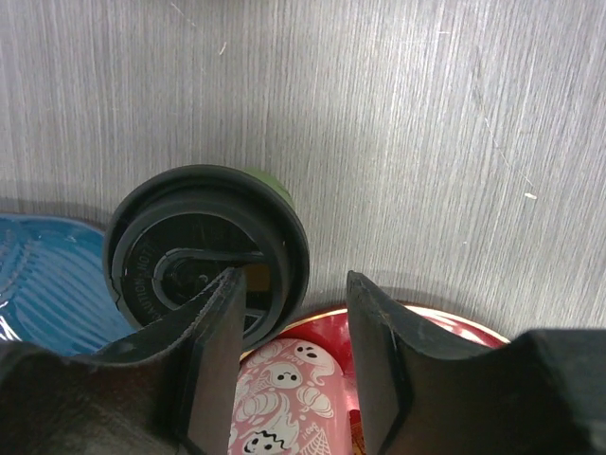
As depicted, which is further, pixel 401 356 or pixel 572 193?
pixel 572 193

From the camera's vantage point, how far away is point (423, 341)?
76mm

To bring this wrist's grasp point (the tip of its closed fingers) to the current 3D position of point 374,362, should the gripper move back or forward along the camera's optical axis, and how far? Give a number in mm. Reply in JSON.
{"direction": "back", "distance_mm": 55}

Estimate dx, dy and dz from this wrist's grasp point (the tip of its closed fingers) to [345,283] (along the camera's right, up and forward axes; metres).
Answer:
(0.035, -0.023, 0.133)

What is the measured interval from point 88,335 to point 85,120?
0.161 metres

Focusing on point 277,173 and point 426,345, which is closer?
point 426,345

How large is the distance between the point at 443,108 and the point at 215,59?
0.156 metres

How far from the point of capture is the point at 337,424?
0.721 ft

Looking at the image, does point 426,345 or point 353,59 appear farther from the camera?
point 353,59

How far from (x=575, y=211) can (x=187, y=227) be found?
0.868ft

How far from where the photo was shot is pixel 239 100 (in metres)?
0.252

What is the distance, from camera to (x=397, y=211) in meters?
0.266

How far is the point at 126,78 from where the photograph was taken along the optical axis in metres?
0.252

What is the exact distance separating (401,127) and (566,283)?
172 mm

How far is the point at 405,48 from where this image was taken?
0.783ft

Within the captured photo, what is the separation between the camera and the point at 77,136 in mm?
264

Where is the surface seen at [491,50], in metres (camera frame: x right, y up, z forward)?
(0.121, 0.115, 0.236)

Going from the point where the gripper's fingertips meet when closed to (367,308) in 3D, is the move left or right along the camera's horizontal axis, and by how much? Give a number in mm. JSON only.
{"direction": "right", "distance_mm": 21}

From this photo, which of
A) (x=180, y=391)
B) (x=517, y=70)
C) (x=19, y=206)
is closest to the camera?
(x=180, y=391)

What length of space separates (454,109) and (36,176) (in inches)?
11.93

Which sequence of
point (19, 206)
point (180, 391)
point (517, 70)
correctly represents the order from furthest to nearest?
point (19, 206) → point (517, 70) → point (180, 391)

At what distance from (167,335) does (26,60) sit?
27.2cm

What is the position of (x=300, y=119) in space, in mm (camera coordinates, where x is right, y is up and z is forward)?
(-2, 75, 253)

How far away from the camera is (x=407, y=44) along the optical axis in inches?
9.37

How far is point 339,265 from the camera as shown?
10.99 inches

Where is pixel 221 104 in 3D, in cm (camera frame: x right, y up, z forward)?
(-5.7, 8.5, 25.3)

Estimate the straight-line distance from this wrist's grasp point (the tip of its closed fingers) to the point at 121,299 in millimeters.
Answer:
72
